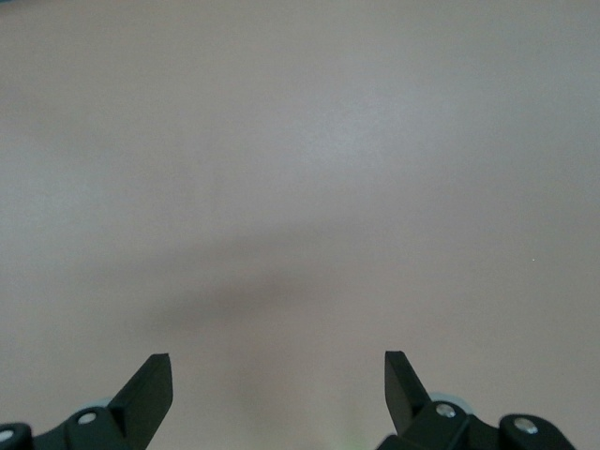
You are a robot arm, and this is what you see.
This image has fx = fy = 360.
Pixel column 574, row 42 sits 60 cm from the camera.
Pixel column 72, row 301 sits 67 cm from the camera.
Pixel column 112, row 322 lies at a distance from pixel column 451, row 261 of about 64 cm.
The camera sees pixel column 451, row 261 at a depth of 65 cm.
